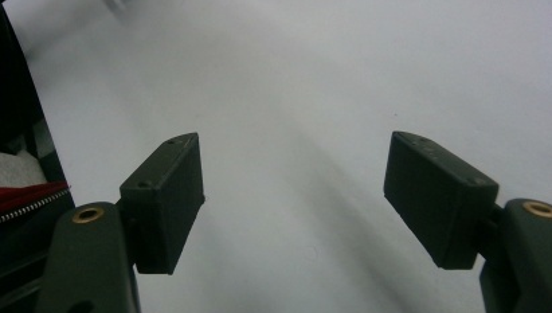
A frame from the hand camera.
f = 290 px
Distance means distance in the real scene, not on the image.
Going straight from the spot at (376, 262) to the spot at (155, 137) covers 165 millimetres.
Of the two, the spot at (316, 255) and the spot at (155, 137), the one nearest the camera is the spot at (316, 255).
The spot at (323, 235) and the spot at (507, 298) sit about 86 millimetres from each other.
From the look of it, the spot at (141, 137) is 212 millimetres from the camera.
